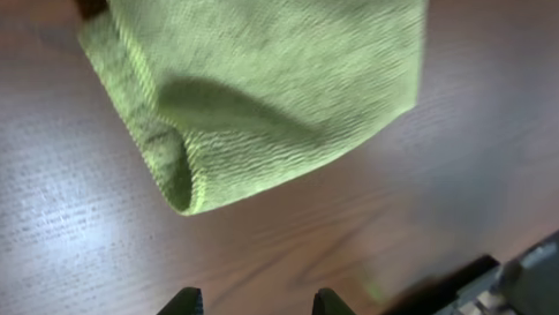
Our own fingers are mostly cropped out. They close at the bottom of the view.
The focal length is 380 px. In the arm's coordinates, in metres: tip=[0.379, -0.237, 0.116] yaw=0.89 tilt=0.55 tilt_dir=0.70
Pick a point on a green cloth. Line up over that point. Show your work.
Green cloth: at (255, 58)
Where the gripper would land: (148, 161)
Error right in the picture: about 0.047 m
Error up in the picture: about 0.038 m
Picture right, in the arm's axes = (cos(yaw), sin(yaw)) = (cos(0.89), sin(0.89)) = (0.629, 0.777)
Picture up, in the arm's axes = (-sin(yaw), cos(yaw)) = (-0.777, 0.629)
Move = error right * picture right + error up * picture up = 0.047 * (0.629, 0.777) + 0.038 * (-0.777, 0.629) = (0.000, 0.060) m
New position = tip + move = (0.379, -0.237) + (0.000, 0.060) = (0.379, -0.177) m
Distance to move = sqrt(0.000^2 + 0.060^2) = 0.060 m
Already lined up (within 0.02 m)? 0.060 >= 0.02, so no
